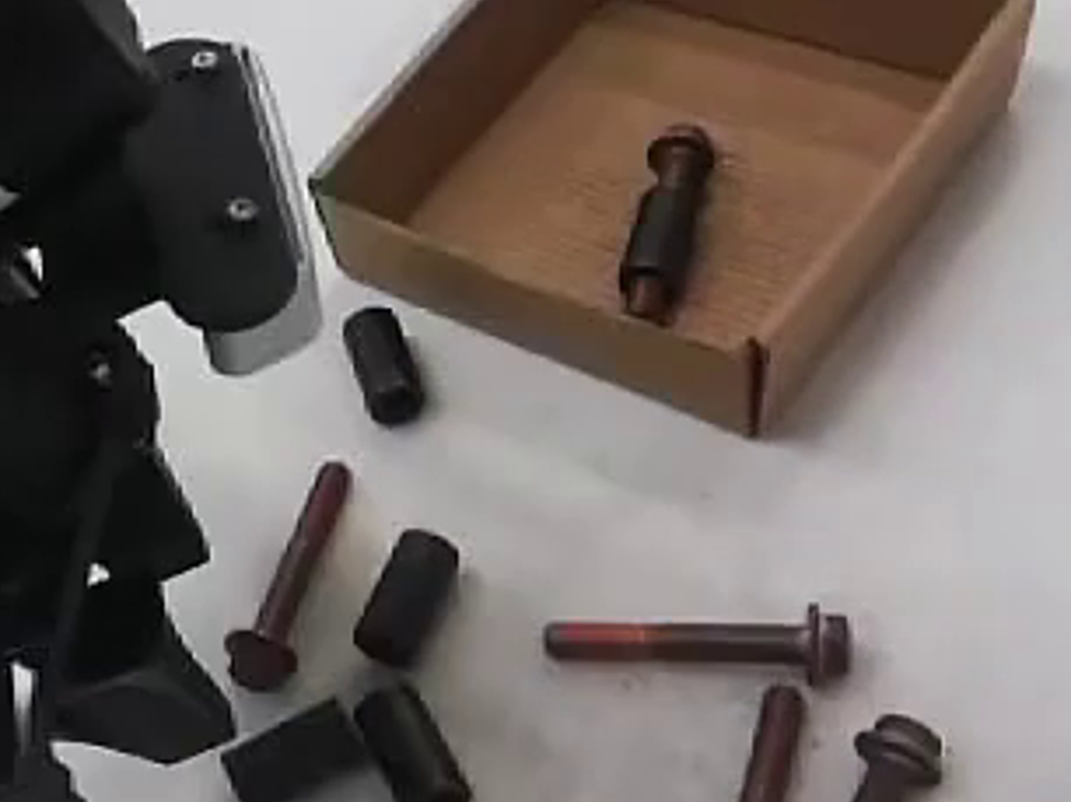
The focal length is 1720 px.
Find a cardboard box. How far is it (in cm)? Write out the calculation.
Pixel: (530, 302)
Endpoints: (445, 30), (922, 224)
Span in the image = sqrt((922 - 445)**2 + (224 - 30)**2) = 515 px
Physical span ~ 15.6 cm
Distance = focal length * physical span / span in the image = 1720 * 15.6 / 515 = 52.1 cm
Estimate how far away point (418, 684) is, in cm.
44.0
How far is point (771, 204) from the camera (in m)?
0.512
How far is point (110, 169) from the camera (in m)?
0.292
